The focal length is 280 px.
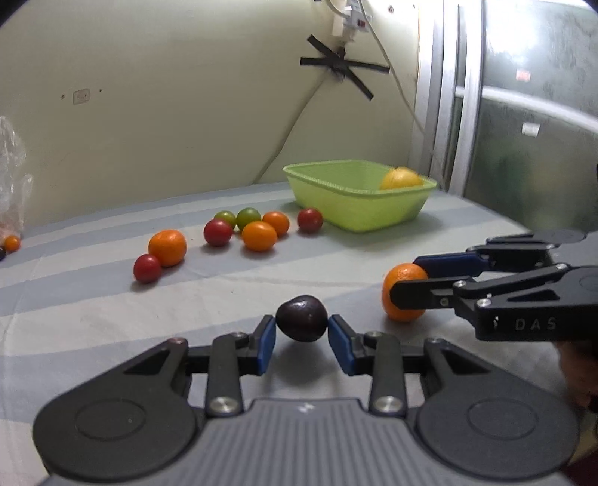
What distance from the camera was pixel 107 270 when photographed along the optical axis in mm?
234

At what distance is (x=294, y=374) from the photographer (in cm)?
15.8

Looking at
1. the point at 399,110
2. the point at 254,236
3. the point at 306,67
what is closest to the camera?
the point at 254,236

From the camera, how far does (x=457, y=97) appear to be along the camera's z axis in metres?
0.55

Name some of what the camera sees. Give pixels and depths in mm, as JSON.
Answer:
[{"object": "striped cloth", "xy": [93, 321], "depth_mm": 172}, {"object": "dark plum", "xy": [301, 317], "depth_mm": 146}]

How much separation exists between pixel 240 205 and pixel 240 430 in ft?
1.26

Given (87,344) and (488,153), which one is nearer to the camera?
(87,344)

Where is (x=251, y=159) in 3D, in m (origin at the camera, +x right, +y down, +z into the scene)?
(-0.107, -0.193, 0.521)

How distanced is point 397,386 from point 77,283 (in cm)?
29.4

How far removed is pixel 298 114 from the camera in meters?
0.52

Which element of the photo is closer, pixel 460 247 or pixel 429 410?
pixel 429 410

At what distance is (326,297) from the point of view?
0.727 feet

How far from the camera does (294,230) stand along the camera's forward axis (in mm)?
326

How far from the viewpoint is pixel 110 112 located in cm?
34.5

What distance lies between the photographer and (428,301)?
153mm

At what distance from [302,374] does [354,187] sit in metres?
0.38

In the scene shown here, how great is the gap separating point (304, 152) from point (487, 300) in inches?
20.62

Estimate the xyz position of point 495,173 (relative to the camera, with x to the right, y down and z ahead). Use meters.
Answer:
(0.430, -0.189, 0.505)
